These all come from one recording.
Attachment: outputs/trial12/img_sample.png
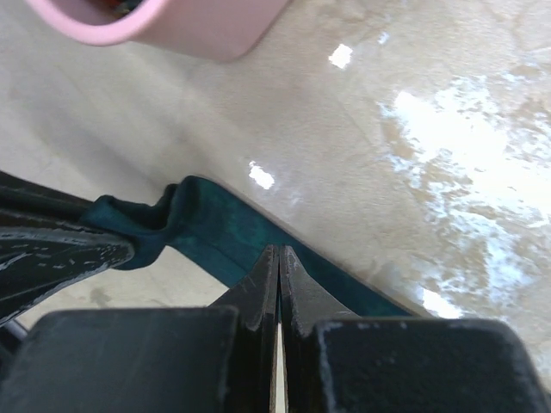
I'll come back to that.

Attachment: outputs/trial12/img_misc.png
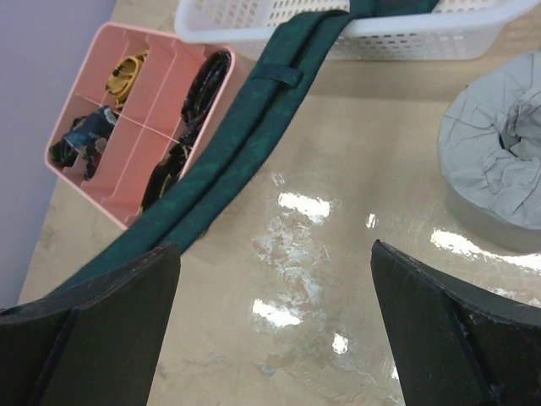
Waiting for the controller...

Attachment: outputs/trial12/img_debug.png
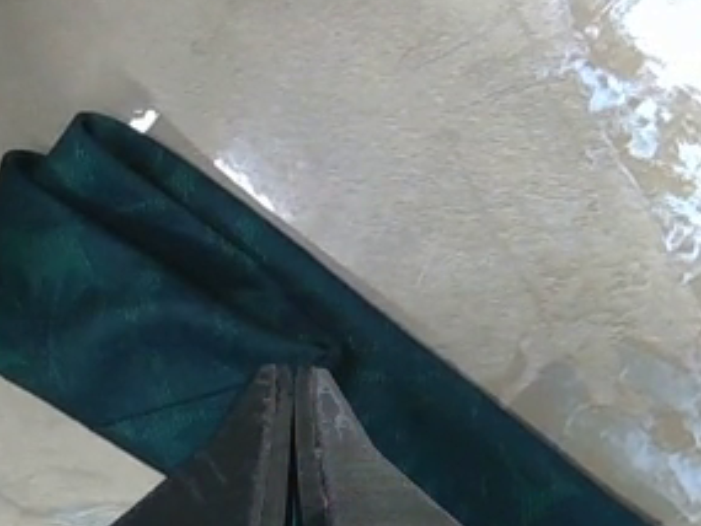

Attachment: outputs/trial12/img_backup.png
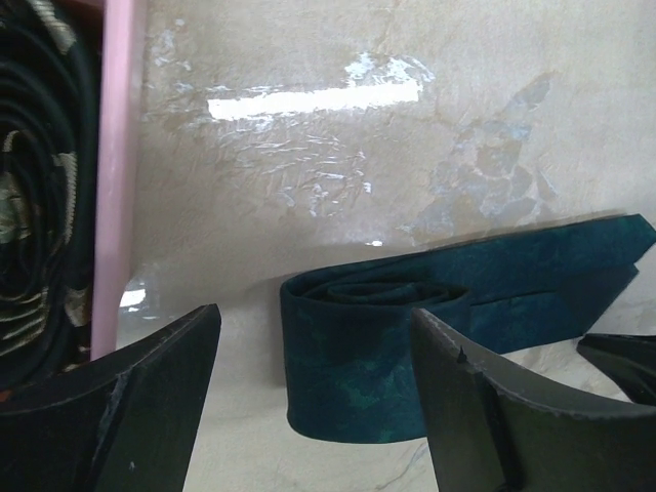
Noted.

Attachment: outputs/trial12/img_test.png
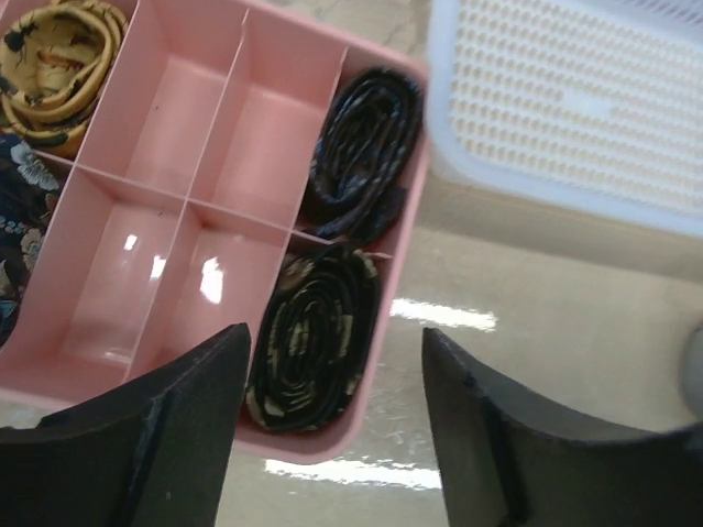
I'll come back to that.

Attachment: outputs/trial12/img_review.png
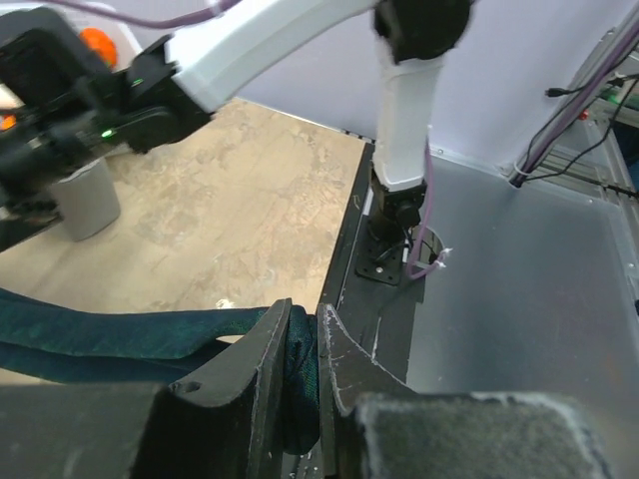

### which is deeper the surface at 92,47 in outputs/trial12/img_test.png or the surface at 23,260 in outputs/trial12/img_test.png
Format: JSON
{"value": "surface at 92,47 in outputs/trial12/img_test.png"}

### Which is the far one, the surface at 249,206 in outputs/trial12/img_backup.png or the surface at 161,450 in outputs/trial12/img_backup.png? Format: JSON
{"value": "surface at 249,206 in outputs/trial12/img_backup.png"}

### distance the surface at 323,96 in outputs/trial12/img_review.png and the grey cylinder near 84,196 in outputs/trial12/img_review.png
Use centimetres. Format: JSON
{"value_cm": 51.0}

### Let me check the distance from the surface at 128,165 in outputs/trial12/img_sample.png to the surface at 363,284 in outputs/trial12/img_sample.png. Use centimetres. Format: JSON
{"value_cm": 15.0}

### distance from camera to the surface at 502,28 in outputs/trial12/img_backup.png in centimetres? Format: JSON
{"value_cm": 20.2}

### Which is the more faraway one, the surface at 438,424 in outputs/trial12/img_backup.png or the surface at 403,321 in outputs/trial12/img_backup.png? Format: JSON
{"value": "surface at 403,321 in outputs/trial12/img_backup.png"}

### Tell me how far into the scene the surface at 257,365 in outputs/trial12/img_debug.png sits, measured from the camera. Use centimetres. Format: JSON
{"value_cm": 17.9}

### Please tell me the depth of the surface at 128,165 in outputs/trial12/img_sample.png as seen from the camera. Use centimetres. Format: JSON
{"value_cm": 20.0}

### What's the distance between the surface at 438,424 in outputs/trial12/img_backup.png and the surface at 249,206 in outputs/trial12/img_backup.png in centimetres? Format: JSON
{"value_cm": 12.2}

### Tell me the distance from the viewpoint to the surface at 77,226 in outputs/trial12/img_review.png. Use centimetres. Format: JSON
{"value_cm": 52.5}

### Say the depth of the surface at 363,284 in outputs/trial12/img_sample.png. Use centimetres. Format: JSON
{"value_cm": 17.4}

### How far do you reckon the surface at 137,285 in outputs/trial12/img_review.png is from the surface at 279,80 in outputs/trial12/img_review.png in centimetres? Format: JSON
{"value_cm": 52.0}

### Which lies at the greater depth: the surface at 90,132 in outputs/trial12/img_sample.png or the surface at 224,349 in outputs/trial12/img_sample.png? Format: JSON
{"value": "surface at 90,132 in outputs/trial12/img_sample.png"}

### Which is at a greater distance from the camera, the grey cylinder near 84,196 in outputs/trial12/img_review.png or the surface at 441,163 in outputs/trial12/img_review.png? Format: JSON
{"value": "surface at 441,163 in outputs/trial12/img_review.png"}

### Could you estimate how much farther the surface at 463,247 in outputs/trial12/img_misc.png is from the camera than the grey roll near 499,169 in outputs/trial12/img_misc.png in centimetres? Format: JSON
{"value_cm": 10.1}

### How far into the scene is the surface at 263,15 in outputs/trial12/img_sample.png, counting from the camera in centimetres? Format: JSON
{"value_cm": 14.3}

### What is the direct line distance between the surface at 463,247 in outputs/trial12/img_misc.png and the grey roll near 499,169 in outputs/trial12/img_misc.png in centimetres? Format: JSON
{"value_cm": 12.0}

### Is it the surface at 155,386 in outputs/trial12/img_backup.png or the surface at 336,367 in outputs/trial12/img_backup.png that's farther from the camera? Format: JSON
{"value": "surface at 336,367 in outputs/trial12/img_backup.png"}

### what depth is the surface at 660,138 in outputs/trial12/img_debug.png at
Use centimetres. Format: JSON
{"value_cm": 17.1}

